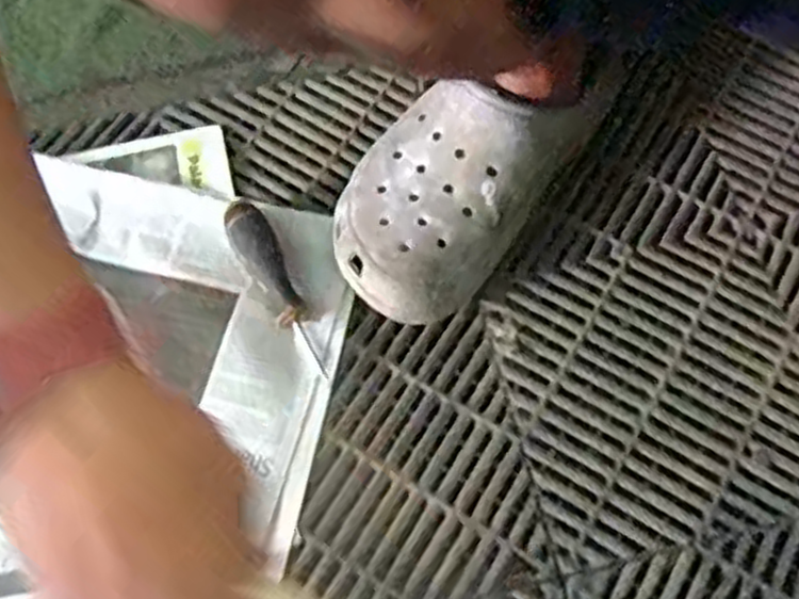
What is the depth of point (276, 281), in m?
0.559
